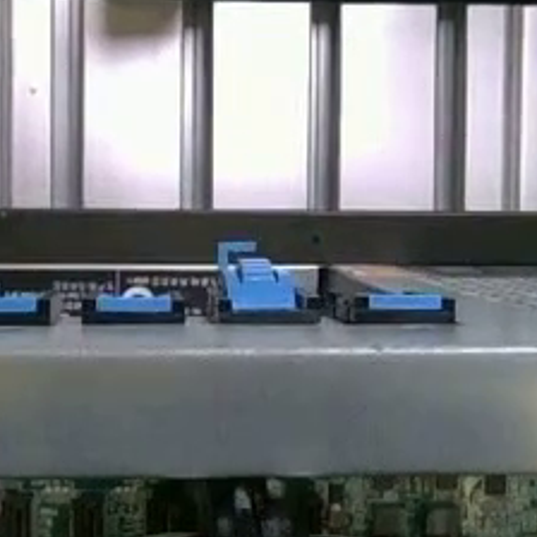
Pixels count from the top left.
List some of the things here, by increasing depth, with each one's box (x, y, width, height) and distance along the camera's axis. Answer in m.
1. blue and black clip: [82, 292, 105, 34]; 0.140 m
2. blue and black clip: [333, 292, 125, 32]; 0.141 m
3. blue and black clip: [213, 242, 108, 82]; 0.147 m

